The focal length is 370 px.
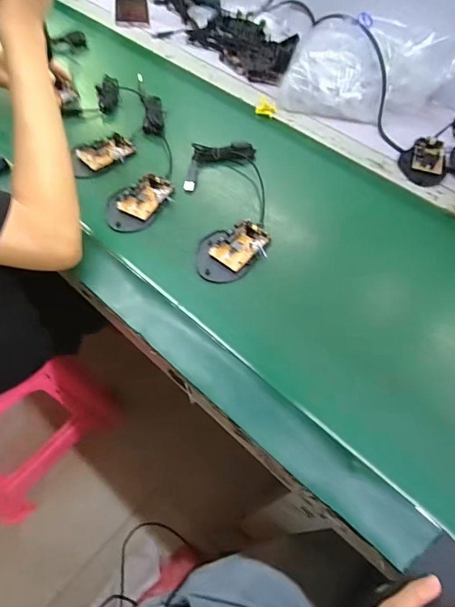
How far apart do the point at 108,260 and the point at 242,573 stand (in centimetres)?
43.7

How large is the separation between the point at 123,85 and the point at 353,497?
72.0 cm

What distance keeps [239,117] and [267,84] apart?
10.5cm

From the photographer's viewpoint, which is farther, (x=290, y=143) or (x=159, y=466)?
(x=159, y=466)

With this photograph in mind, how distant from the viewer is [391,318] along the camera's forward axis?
2.157 feet

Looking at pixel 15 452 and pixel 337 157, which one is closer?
pixel 337 157

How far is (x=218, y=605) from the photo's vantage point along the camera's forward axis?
0.443 metres

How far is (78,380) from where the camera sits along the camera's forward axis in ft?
3.130

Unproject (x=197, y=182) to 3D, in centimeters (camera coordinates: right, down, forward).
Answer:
(-4.4, -17.6, 54.2)

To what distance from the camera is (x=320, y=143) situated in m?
0.628

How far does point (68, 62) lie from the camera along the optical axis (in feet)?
2.268

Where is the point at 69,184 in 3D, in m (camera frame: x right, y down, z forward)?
(-0.175, -0.132, 0.413)

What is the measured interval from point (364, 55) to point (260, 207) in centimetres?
36.4

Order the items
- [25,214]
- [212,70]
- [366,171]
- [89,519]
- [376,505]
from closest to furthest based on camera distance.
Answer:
[376,505], [25,214], [366,171], [212,70], [89,519]

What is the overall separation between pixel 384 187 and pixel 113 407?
0.809 meters

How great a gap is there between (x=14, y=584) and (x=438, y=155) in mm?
1285

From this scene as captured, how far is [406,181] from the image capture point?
594mm

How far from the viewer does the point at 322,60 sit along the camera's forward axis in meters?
0.636

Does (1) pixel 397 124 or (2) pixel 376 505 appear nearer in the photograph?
(2) pixel 376 505

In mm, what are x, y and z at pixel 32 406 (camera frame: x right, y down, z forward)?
(-547, 288, 1045)

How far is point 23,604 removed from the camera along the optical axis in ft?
2.894

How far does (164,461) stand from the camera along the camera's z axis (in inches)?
38.36

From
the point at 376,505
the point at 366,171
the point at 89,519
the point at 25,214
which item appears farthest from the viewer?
the point at 89,519
